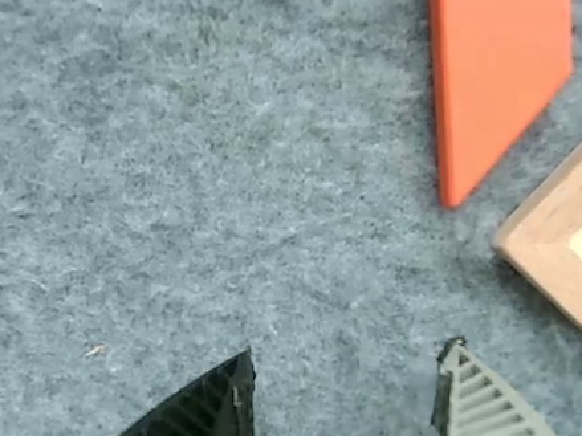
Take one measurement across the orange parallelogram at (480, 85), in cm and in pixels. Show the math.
Real span ≈ 2.5 cm
Endpoints: (434, 86), (563, 84)
Span in the image = √((563 - 434)² + (86 - 84)²) = 129 px
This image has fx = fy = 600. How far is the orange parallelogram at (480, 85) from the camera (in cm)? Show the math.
Distance from the camera = focal length · real span / span in the image = 600 · 2.5 / 129 = 11.6 cm
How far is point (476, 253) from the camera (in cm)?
13.3
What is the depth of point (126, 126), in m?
0.131
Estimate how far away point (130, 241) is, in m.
0.136
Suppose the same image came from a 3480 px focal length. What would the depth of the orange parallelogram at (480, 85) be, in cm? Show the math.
Distance from the camera = focal length · real span / span in the image = 3480 · 2.5 / 129 = 67.4 cm
